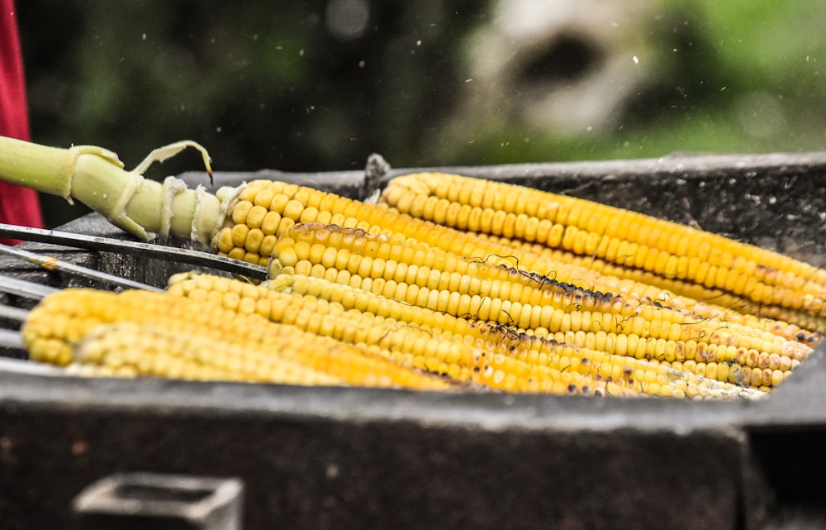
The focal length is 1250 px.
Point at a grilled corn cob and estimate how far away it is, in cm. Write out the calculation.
Pixel: (454, 345)
Edge pixels: (169, 287), (760, 394)
Apparent span = √((760 - 169)² + (394 - 287)²) = 601 px
Real span ≈ 18.0 cm
Distance = focal length × real span / apparent span = 1250 × 18.0 / 601 = 37.4 cm
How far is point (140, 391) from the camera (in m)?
0.299
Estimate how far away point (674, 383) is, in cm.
39.6
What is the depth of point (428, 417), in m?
0.293
